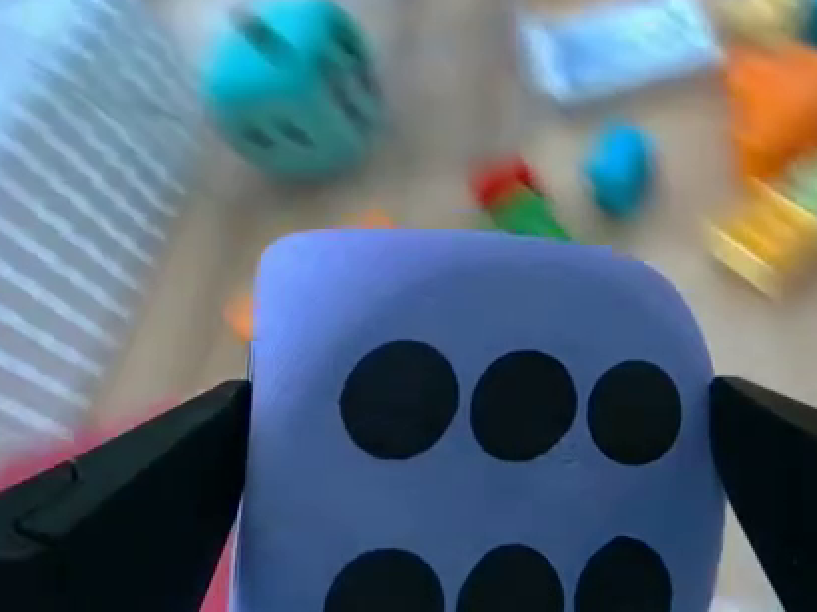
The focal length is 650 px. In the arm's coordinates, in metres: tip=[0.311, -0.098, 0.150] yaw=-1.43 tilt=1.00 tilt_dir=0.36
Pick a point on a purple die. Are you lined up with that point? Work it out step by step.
Purple die: at (479, 423)
Where the gripper would land if lowered straight down: (485, 404)
Offset right in the picture ≈ 0.000 m
Offset up in the picture ≈ -0.006 m
Picture right, in the arm's axes = (cos(yaw), sin(yaw)) = (cos(-1.43), sin(-1.43)) = (0.140, -0.990)
Picture up, in the arm's axes = (-sin(yaw), cos(yaw)) = (0.990, 0.140)
Move = offset right · picture right + offset up · picture up = 0.000 · (0.140, -0.990) + (-0.006) · (0.990, 0.140) = (-0.006, -0.001) m
New position = tip + move = (0.311, -0.098) + (-0.006, -0.001) = (0.305, -0.099) m
Distance to move = √((-0.006)² + (-0.001)²) = 0.006 m
Lined up (within 0.02 m)? 0.006 < 0.02, so yes
